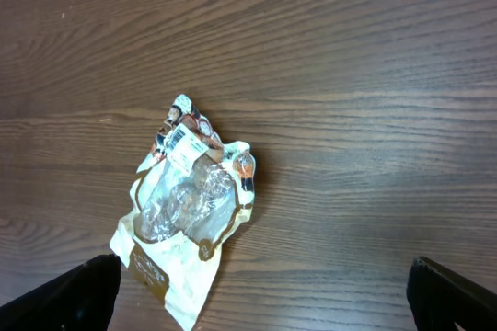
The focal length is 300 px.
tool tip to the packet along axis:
19.0 cm
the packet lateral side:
Left
